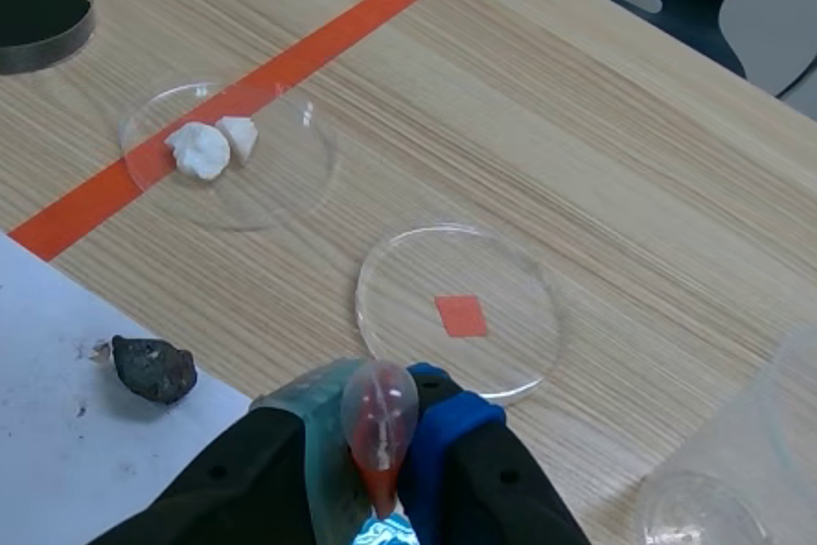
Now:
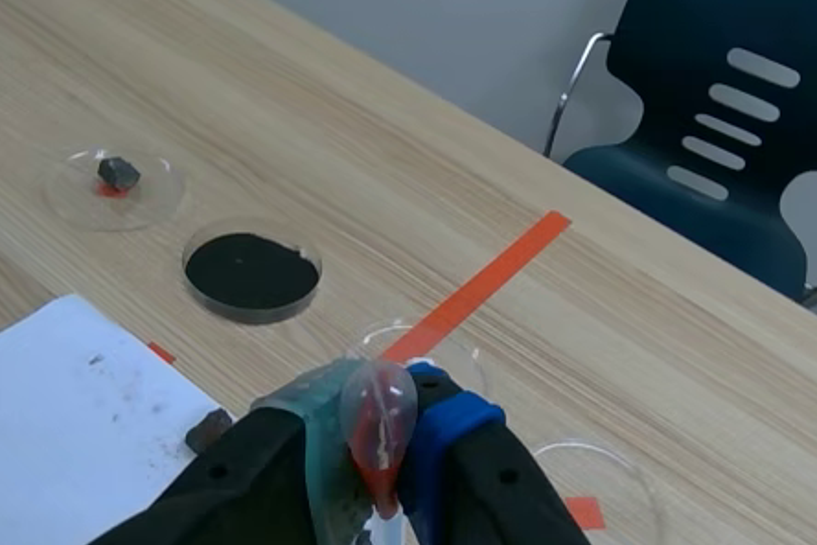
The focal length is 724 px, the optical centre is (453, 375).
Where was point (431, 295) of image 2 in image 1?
[259, 46]
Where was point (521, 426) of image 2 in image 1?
[379, 211]
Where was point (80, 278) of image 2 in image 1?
out of view
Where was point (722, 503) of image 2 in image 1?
[643, 304]
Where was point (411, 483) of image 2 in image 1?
on the gripper
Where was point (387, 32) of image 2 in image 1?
out of view
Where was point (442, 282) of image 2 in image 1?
[276, 31]
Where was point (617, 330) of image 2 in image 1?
[513, 97]
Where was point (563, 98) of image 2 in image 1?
out of view
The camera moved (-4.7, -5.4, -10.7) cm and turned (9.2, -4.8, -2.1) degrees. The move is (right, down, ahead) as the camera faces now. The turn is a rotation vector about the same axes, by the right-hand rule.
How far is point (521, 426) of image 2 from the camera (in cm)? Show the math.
Same point in image 1: (379, 211)
Lens distortion: small
Without the rotation = (379, 211) rotated by (-9.2, 4.8, 2.1) degrees = (445, 329)
Parallax in y = 329 - 426 = -97 px
Pixels from centre = 329 - 375 = -46 px
Depth = (focal length · move down - pixels from centre · move ahead) / parallax = (724 · (-5.4) - (-46) · (-10.7)) / (-97) = (-3909.6 - 492.2) / (-97) = -4401.8 / (-97) = 45.4 cm
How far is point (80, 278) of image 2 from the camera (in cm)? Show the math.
Same point in image 1: out of view, so can't triangulate
Estimated depth ≈ 44.2 cm
